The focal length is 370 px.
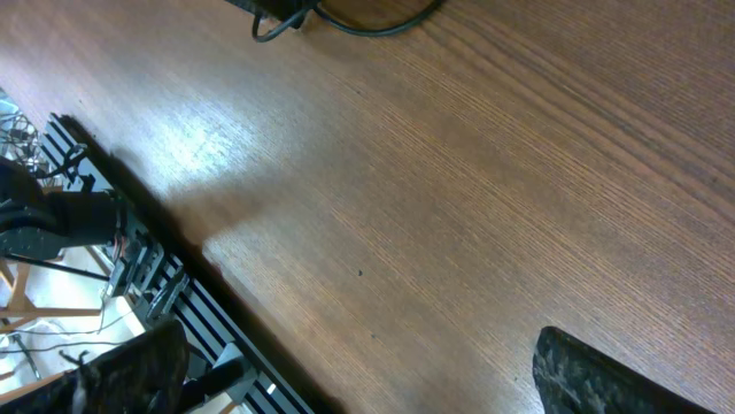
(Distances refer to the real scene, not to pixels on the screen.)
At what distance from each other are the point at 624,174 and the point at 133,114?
53.0cm

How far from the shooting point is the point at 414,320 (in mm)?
322

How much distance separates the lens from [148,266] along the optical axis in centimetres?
42.4

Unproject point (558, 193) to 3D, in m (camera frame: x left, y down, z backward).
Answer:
(-0.143, -0.009, -0.273)

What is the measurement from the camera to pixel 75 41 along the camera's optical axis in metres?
0.521

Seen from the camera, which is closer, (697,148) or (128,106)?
(697,148)

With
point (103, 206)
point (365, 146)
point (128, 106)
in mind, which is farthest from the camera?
point (128, 106)

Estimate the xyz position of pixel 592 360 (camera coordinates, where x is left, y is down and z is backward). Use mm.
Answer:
(-45, 31, -73)

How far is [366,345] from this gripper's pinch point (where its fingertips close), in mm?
264

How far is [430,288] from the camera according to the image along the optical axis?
0.315m

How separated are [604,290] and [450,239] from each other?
11.4 cm

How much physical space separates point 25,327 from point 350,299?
2803 millimetres

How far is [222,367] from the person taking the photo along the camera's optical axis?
35.8cm

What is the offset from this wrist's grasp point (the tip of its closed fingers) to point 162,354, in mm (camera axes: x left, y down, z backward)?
(45, -2, 12)

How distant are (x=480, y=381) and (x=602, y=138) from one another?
0.206m

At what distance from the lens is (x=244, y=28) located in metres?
0.394

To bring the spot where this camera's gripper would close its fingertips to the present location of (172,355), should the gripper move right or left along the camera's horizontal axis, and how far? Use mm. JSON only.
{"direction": "left", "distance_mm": 45}

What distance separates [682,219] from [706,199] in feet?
0.058

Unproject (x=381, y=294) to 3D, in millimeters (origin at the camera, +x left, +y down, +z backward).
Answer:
(-16, 79, -334)

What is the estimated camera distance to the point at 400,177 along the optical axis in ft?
1.065

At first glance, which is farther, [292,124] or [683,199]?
[292,124]

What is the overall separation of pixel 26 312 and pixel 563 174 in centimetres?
211.2

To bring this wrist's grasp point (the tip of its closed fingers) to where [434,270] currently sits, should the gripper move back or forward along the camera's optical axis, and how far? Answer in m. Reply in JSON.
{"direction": "forward", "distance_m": 0.219}

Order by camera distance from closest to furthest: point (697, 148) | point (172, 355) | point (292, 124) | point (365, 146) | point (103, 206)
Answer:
point (172, 355) < point (697, 148) < point (365, 146) < point (292, 124) < point (103, 206)

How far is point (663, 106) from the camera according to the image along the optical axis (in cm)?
24.7

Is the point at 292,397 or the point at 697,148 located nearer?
the point at 697,148

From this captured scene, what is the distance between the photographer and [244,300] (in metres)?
0.403
